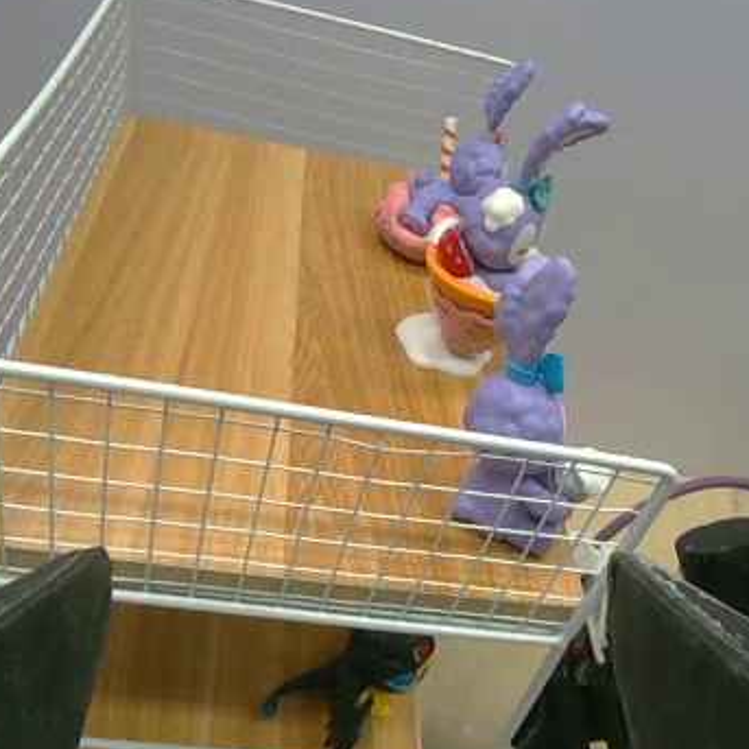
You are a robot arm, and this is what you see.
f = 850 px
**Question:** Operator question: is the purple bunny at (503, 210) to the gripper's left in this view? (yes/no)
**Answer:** No.

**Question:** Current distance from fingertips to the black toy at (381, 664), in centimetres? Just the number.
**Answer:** 23.9

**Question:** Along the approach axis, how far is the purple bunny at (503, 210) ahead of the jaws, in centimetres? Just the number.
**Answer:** 16.6

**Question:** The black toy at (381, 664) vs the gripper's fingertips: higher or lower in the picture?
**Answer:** Lower.

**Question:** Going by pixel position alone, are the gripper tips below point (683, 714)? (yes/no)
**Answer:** No.

